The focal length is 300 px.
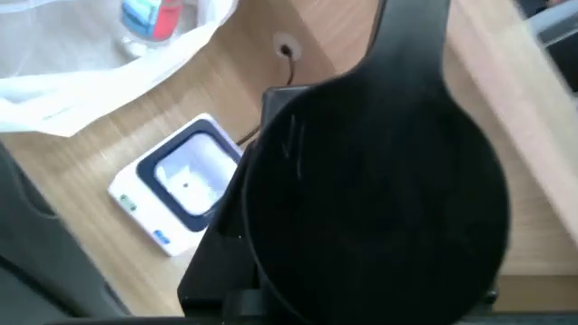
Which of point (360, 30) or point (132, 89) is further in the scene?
point (360, 30)

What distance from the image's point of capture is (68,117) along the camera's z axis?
0.238 meters

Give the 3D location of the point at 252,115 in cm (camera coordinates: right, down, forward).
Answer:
(-5.2, -6.7, 41.8)

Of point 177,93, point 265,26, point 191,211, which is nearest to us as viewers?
point 191,211

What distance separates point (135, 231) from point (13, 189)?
30.46 inches

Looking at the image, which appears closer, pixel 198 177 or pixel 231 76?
pixel 198 177

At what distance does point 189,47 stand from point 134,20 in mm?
60

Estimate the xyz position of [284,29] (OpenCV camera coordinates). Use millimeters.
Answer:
(-8, -234, 514)

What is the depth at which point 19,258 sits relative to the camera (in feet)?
2.494

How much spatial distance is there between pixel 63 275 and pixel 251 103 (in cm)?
78.5

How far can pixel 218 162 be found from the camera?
0.296 metres

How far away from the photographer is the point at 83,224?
0.274m

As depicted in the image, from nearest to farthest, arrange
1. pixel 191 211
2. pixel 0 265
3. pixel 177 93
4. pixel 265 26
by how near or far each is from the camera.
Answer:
pixel 191 211 → pixel 177 93 → pixel 265 26 → pixel 0 265

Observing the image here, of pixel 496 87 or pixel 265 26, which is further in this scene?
pixel 265 26

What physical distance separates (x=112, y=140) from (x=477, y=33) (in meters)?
0.381

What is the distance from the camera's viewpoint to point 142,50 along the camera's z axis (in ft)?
1.126

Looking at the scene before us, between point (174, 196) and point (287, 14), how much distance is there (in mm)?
414

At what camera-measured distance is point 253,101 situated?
42.6 cm

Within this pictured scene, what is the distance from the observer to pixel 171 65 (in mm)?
301

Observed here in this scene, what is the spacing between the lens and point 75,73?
0.970 feet

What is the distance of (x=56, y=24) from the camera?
31.0 cm

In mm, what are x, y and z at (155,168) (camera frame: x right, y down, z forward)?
(-119, 5, 262)
